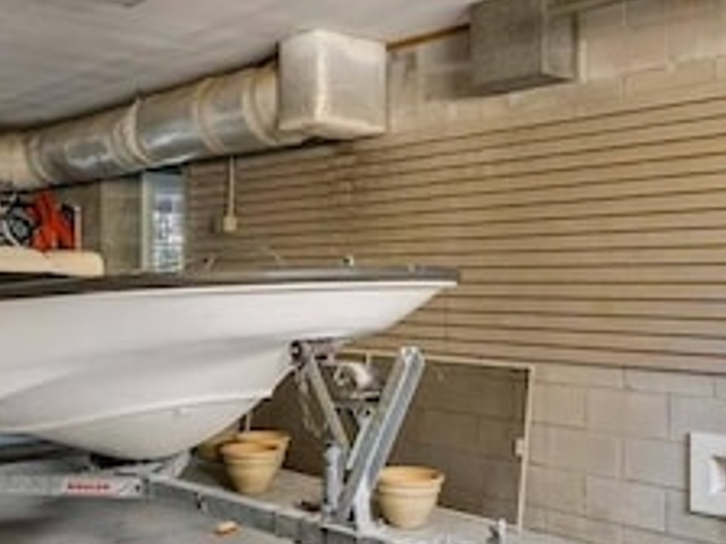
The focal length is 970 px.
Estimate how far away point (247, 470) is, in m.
5.38
